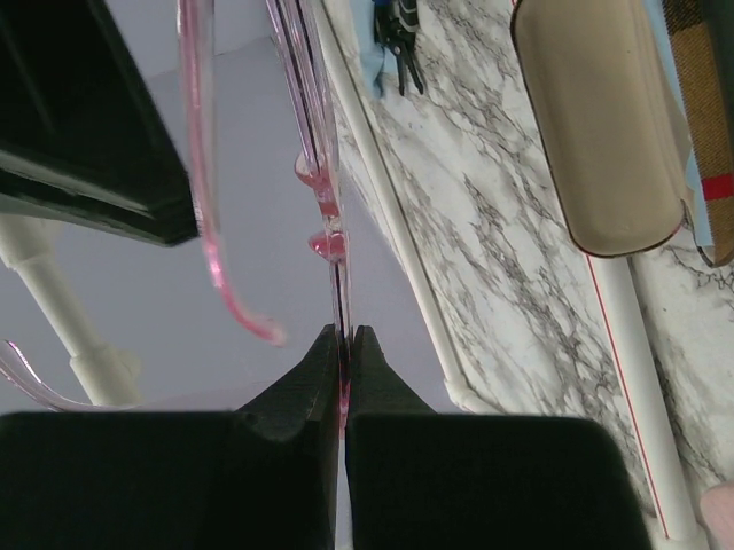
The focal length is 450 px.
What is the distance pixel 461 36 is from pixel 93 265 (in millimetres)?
668

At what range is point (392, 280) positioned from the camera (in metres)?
0.79

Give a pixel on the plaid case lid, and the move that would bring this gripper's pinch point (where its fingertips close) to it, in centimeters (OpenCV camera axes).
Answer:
(702, 91), offset (13.6, -9.3, 2.5)

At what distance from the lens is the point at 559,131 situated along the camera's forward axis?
256mm

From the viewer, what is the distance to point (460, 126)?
1.374 ft

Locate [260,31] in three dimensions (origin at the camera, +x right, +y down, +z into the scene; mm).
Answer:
(-221, -501, 896)

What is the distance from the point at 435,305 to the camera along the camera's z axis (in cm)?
67.9

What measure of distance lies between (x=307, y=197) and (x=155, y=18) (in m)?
0.40

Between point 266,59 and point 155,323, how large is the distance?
565mm

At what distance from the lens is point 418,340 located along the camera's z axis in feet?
2.49

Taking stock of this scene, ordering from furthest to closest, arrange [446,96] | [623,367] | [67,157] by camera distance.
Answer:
1. [446,96]
2. [623,367]
3. [67,157]

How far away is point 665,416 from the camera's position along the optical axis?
31.7cm

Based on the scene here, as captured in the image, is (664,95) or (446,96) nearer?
(664,95)

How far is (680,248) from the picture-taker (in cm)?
26.4

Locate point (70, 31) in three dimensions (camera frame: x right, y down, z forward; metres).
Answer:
(-0.079, -0.065, 0.117)

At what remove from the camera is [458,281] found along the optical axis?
0.57 m

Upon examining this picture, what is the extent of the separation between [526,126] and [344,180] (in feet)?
1.76

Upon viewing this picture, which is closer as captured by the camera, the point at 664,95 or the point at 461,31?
the point at 664,95
